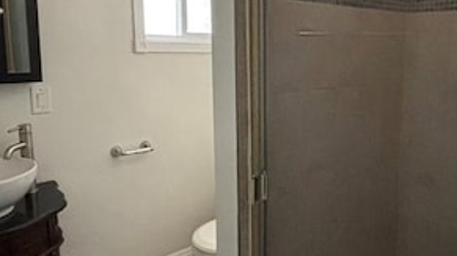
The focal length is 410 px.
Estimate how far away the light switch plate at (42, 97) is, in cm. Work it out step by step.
Endpoints: (41, 82), (41, 114)
True size: about 14.9 cm
Size in pixels = 114 - 82 = 32 px
Distance = focal length * true size / size in pixels = 410 * 14.9 / 32 = 190.9 cm
